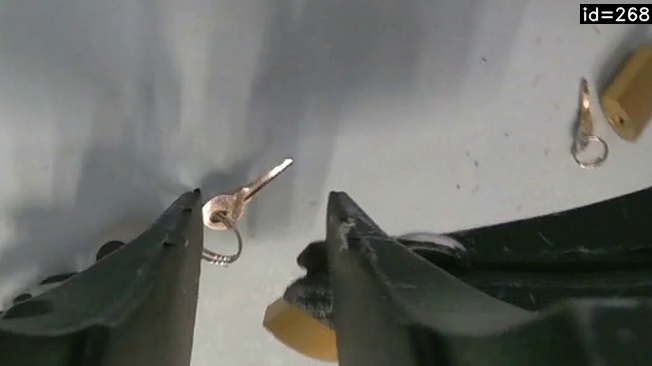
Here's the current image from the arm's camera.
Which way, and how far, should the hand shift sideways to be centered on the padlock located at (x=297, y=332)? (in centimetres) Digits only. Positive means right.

1

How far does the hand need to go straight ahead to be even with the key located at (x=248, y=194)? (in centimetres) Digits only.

2

